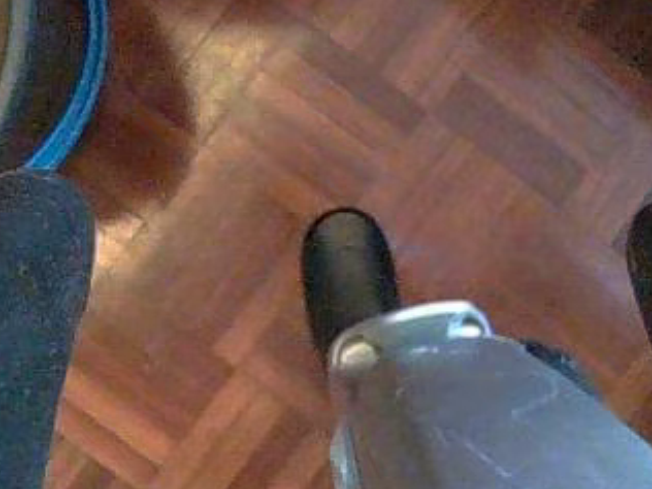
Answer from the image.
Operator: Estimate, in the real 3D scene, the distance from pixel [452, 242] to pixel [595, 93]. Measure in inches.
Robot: I get 6.3 in.
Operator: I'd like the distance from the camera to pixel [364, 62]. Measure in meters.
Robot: That's 0.634 m.
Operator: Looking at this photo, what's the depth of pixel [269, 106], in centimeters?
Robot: Approximately 63.6 cm.
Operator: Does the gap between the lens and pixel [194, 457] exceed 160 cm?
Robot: no
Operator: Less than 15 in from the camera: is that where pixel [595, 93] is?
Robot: no
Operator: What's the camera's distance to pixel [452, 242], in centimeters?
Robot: Approximately 64.8 cm.
